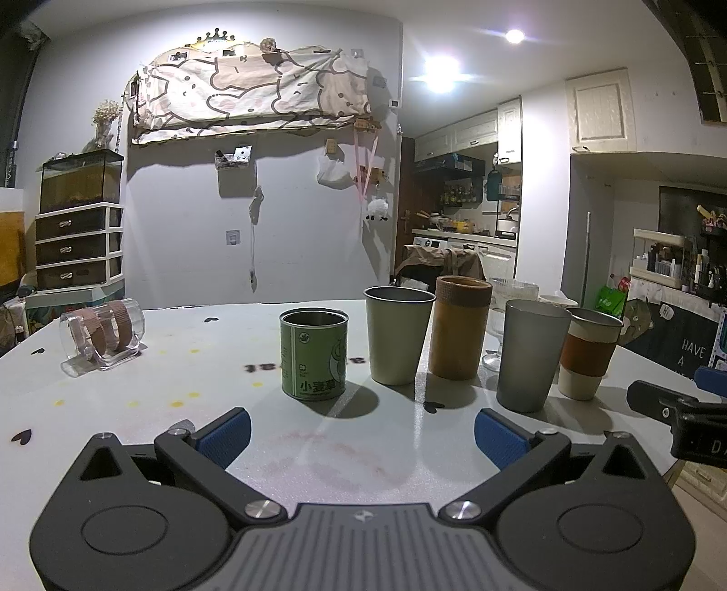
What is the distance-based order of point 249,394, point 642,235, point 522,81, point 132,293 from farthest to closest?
1. point 522,81
2. point 642,235
3. point 132,293
4. point 249,394

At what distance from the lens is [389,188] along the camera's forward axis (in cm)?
136.5

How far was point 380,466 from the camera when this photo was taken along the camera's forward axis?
10.41 inches

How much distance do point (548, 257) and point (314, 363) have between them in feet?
6.498

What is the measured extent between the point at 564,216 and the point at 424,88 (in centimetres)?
135.4

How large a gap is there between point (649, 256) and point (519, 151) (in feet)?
3.845

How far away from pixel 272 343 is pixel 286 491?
1.043 feet

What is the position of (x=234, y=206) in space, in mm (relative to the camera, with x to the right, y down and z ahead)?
(-505, -495, 1209)

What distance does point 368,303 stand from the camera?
384mm

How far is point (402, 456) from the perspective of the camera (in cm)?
27.9

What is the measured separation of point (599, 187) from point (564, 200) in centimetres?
37.6

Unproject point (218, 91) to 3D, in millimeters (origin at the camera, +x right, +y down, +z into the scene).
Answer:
(-566, -951, 1000)

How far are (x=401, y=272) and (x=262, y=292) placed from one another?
61.4cm

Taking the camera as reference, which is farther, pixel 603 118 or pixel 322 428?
pixel 603 118

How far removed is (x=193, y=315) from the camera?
64.1 centimetres

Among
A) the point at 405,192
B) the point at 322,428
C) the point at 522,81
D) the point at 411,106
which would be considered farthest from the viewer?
the point at 405,192

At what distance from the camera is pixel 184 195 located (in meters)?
1.126

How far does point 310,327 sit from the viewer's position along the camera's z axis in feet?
1.105

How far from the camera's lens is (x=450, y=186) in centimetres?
349.8

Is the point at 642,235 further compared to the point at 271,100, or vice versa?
the point at 642,235

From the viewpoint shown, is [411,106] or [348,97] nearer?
[348,97]

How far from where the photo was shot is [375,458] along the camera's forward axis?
27.4 centimetres

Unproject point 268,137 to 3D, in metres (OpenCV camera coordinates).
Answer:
(-0.373, -0.771, 1.154)
